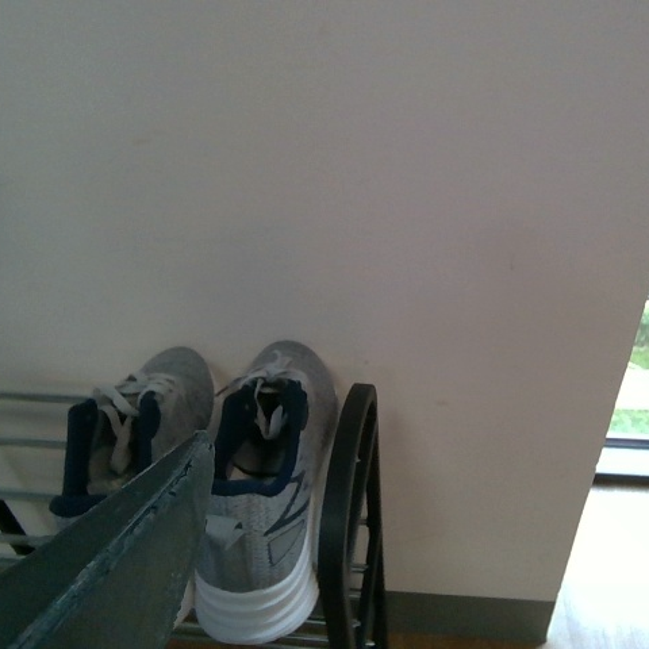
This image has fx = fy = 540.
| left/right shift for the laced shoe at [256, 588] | left by 10 cm |
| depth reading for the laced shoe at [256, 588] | 35 cm |
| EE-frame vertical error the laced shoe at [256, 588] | down by 25 cm |
